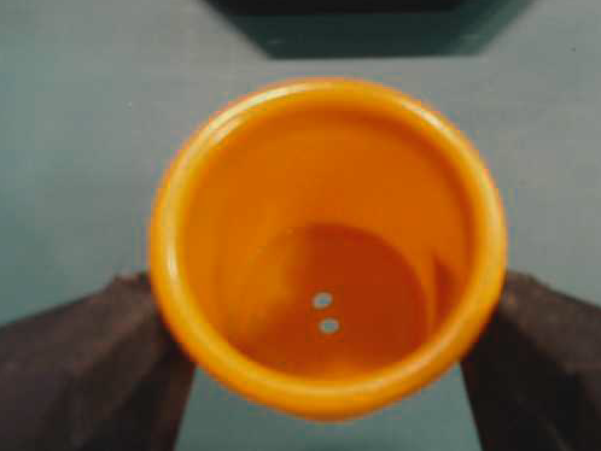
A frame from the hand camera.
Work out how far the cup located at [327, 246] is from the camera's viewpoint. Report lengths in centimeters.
The camera is 15.9 cm from the cup located at [327, 246].

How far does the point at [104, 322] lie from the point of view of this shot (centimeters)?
Its depth is about 10.3 cm.

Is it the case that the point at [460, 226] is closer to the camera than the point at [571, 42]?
yes

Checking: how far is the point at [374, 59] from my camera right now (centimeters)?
26.4 cm or so.

